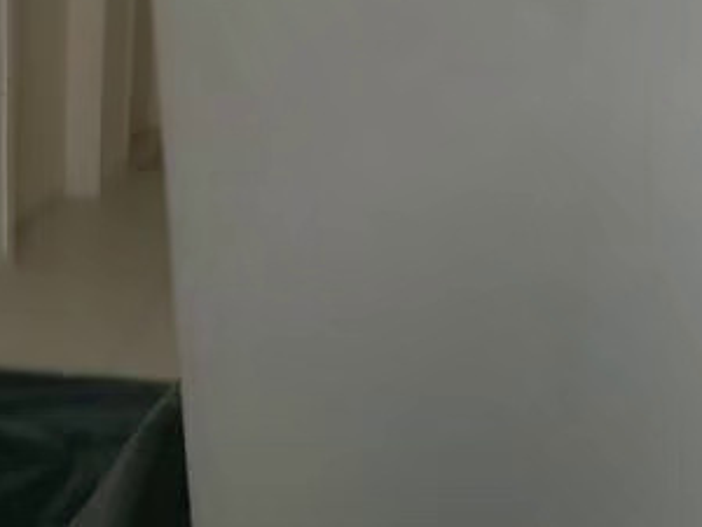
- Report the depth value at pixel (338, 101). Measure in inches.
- It's about 2.1 in away.
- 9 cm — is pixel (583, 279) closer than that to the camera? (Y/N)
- Y
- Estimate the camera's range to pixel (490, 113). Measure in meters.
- The camera is 0.052 m from pixel (490, 113).
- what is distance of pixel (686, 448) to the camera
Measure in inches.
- Maybe 2.3 in.
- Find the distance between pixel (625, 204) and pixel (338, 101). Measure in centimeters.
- Around 1.7 cm, point to point.
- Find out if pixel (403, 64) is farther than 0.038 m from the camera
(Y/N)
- Y
